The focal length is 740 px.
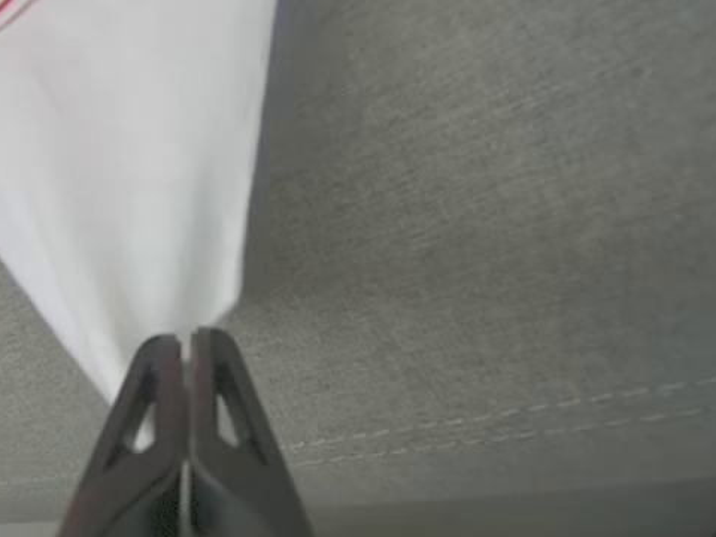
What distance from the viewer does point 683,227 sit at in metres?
0.119

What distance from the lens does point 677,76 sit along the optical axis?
0.379ft

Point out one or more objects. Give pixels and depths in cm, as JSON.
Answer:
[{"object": "white sleeve", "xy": [130, 139], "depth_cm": 14.5}]

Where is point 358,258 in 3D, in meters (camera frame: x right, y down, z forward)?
(0.000, -0.002, 0.140)

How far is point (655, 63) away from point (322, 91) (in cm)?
5.3

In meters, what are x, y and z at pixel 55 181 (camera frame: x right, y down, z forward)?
(-0.064, -0.018, 0.149)

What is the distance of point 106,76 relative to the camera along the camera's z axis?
0.488 feet

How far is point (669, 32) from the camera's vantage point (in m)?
0.115

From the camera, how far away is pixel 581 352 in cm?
12.8

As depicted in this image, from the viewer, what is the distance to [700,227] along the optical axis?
0.118m

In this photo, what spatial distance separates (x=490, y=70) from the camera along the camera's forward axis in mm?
127

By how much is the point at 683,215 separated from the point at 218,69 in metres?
0.081

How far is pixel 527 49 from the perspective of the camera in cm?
12.4
